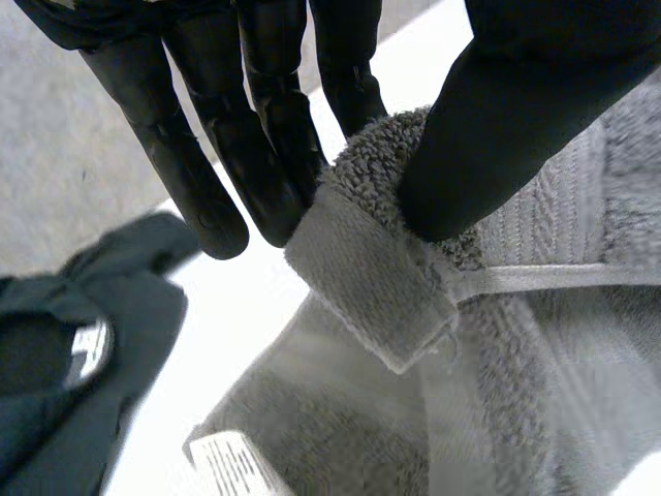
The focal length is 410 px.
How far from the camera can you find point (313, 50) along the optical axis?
0.747 metres

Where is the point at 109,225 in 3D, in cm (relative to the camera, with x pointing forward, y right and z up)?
(63.0, -34.6, 4.0)

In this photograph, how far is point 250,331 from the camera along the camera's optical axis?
29.4 cm

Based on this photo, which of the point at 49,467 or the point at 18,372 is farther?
the point at 18,372

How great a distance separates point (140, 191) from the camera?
2.109 feet

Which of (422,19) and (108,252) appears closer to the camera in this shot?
(108,252)

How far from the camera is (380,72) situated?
651 mm

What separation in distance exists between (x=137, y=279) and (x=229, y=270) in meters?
0.080

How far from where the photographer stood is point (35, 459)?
0.269m

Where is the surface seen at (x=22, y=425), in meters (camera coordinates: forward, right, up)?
(0.266, -0.204, -0.115)

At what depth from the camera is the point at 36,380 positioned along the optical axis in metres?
0.312

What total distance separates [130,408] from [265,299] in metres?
0.121

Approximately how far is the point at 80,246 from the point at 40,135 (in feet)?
0.538

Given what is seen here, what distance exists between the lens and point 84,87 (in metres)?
0.566

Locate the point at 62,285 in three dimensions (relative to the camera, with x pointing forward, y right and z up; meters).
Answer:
(0.358, -0.240, -0.030)

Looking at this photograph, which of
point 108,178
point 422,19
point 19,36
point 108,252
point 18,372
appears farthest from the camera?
point 422,19

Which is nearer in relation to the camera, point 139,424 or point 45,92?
point 139,424

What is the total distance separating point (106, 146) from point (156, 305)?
1.260 feet

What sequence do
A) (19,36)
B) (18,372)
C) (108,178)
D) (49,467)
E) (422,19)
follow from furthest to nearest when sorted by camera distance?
(422,19), (108,178), (19,36), (18,372), (49,467)

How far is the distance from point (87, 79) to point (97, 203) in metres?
0.176

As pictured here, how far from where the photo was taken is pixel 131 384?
29.6 centimetres

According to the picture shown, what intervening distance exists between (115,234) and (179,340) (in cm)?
17.8

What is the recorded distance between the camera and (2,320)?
0.332 meters
